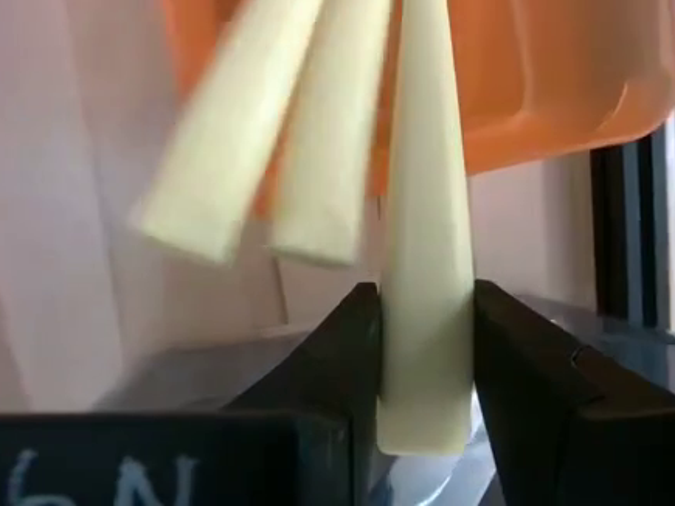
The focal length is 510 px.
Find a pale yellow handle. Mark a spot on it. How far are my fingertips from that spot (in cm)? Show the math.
Where the fingertips would meet: pixel (434, 311), depth ~ 10.9 cm
Pale yellow handle: pixel (197, 204), depth ~ 9.6 cm
Forward = object depth - fingertip depth = 9.6 - 10.9 = -1.3 cm
Right of the fingertips ~ -4.6 cm
Down from the fingertips ~ -2.2 cm
Total distance = sqrt(forward**2 + right**2 + down**2) = sqrt((-1.3)**2 + (-4.6)**2 + (-2.2)**2) = 5.3 cm
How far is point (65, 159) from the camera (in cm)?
16.7
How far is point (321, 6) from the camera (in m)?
0.120
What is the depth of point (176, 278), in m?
0.178
